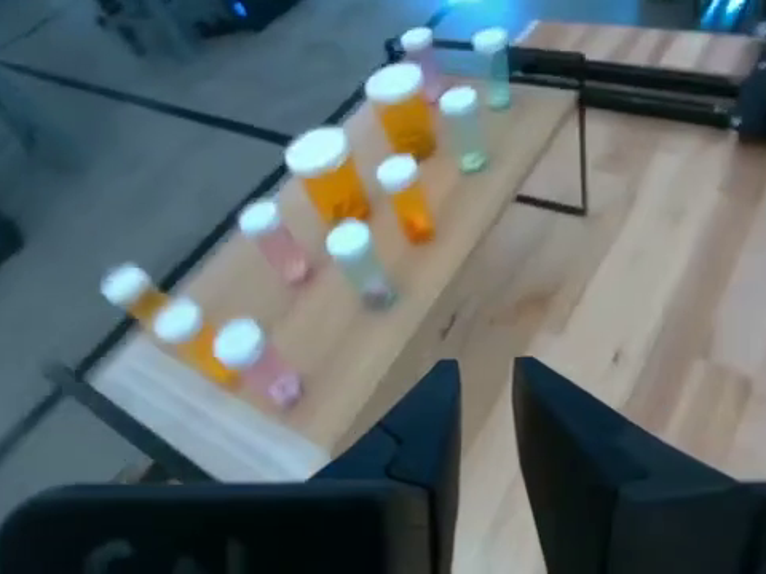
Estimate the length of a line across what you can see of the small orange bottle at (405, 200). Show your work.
Actual size ≈ 6.5 cm
Endpoints: (393, 157), (418, 243)
Size in the image = √((418 - 393)² + (243 - 157)²) = 90 px
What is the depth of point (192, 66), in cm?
302.8
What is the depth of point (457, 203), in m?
0.393
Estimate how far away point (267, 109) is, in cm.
253.8
